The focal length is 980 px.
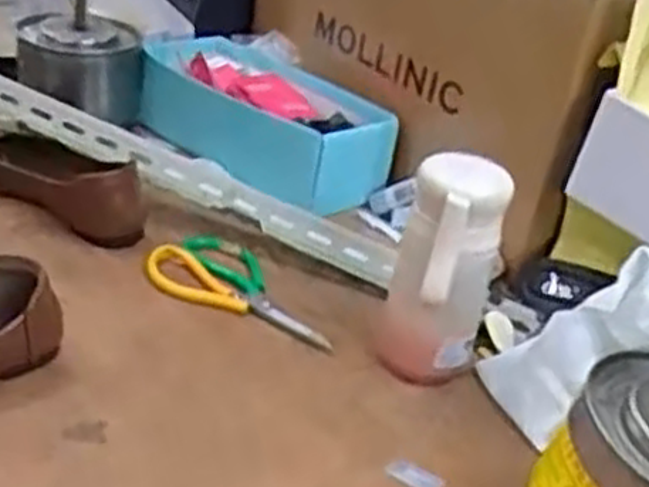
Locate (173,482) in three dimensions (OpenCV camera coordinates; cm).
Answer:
(-10.1, 16.0, 65.3)

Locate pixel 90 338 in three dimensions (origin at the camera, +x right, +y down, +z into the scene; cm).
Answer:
(-19.1, 7.8, 79.1)

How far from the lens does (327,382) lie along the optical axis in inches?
30.33

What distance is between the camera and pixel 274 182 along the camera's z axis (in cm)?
105.6

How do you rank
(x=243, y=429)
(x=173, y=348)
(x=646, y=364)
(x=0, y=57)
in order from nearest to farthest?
1. (x=646, y=364)
2. (x=243, y=429)
3. (x=173, y=348)
4. (x=0, y=57)

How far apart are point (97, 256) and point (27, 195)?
8.9cm

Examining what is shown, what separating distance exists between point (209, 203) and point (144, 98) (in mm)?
246

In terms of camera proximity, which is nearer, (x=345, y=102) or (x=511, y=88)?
(x=511, y=88)

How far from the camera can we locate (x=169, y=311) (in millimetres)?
836

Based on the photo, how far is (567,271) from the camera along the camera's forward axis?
2.999 feet

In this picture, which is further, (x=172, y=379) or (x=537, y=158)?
(x=537, y=158)

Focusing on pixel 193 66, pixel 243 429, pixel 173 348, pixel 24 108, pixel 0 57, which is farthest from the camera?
pixel 0 57

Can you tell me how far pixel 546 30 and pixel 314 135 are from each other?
24.4cm

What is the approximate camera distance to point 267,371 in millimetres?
776

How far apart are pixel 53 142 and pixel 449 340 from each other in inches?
18.45

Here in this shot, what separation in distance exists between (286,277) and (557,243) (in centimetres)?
25.4

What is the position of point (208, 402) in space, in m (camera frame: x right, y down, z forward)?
(-0.088, 0.120, 0.736)

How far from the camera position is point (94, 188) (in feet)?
2.868

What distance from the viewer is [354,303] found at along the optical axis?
85.6 cm

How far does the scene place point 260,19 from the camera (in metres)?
1.260

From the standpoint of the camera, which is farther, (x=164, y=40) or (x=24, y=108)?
(x=164, y=40)

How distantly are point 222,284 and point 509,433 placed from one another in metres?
0.278

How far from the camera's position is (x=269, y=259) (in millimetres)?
937
